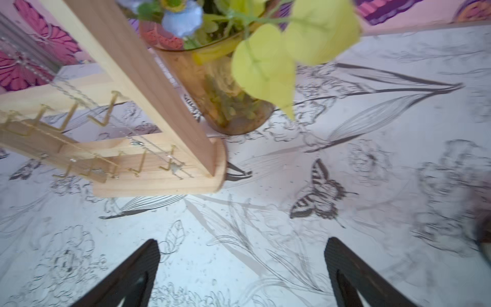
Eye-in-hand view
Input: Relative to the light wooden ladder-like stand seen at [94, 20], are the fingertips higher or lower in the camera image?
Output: In the camera image, the fingertips appear lower than the light wooden ladder-like stand seen at [94, 20].
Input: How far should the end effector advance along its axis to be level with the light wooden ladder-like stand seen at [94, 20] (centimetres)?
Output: Around 5.2 centimetres to go.
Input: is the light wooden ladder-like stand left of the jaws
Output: Yes
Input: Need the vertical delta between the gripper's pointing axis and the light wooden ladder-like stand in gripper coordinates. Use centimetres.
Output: Target offset 10.5 centimetres up.
